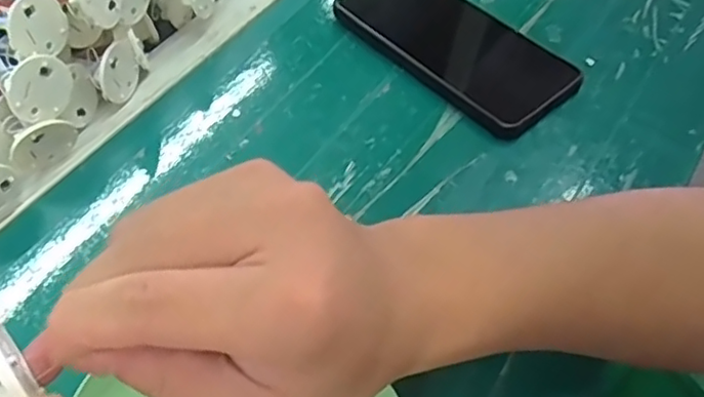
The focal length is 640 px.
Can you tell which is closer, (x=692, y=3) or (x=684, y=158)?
(x=684, y=158)

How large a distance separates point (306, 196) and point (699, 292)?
17.6cm

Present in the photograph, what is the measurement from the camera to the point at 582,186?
375mm

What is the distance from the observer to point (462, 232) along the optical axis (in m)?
0.257

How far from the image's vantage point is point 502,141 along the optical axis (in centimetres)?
39.1

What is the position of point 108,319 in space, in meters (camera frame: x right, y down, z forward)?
(-0.062, 0.031, 0.161)

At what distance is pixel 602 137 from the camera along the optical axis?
0.396 meters

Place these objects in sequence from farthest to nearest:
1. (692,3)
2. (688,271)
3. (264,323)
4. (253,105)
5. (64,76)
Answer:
(692,3)
(253,105)
(64,76)
(688,271)
(264,323)

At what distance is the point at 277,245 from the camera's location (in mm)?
170

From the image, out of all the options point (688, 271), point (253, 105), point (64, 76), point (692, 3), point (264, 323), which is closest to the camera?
point (264, 323)

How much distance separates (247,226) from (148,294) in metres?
0.031

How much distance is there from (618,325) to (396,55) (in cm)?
23.0

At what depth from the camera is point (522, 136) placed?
39.3 centimetres

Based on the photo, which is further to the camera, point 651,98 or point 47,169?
point 651,98

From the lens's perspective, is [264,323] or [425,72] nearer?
[264,323]

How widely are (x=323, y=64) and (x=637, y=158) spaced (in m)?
0.205

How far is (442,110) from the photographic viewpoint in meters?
0.406

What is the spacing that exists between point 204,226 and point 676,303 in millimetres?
195

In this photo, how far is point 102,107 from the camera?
401mm

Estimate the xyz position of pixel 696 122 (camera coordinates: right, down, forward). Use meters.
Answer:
(0.211, -0.047, 0.405)

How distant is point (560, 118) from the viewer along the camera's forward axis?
16.03 inches

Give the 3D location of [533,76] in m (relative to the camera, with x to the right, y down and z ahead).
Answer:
(0.119, -0.081, 0.428)

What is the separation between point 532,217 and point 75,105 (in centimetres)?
28.4
